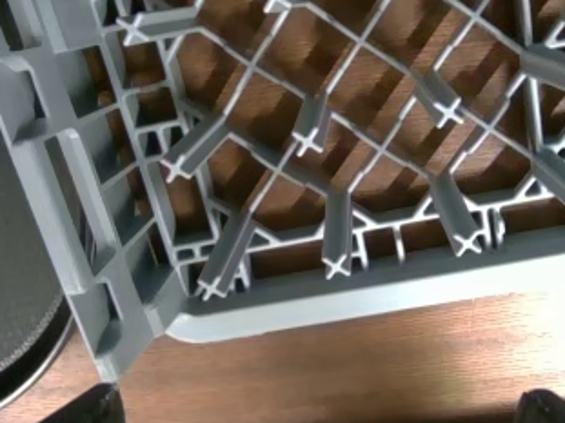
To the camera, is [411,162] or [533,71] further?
[411,162]

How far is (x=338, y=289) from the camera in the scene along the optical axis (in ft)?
1.032

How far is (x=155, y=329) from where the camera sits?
298mm

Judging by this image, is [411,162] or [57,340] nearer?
[411,162]

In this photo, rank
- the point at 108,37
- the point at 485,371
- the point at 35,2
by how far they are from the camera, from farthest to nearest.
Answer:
1. the point at 485,371
2. the point at 108,37
3. the point at 35,2

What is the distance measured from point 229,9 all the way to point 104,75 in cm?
7.1

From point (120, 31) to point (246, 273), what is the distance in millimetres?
141

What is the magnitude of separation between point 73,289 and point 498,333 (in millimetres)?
239

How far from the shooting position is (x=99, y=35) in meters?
0.288

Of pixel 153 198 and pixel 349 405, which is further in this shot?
pixel 349 405

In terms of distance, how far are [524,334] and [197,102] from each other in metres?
0.231

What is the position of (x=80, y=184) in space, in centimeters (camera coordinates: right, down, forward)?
(-8.9, -1.2, 26.7)

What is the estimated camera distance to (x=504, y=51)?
28.8 cm

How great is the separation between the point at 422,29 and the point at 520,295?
16.1cm

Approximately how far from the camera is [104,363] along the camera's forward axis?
0.843 ft

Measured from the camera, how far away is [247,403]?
382mm

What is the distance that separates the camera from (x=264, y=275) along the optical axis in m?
0.341

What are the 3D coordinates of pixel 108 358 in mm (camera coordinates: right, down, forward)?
(-74, 63, 257)

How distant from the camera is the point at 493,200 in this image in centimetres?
30.4

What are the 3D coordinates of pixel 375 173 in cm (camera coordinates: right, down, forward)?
(5.1, -2.1, 31.8)

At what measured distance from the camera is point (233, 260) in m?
0.268

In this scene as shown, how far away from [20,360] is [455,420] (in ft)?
0.903

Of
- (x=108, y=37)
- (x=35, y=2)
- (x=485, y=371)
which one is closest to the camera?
(x=35, y=2)
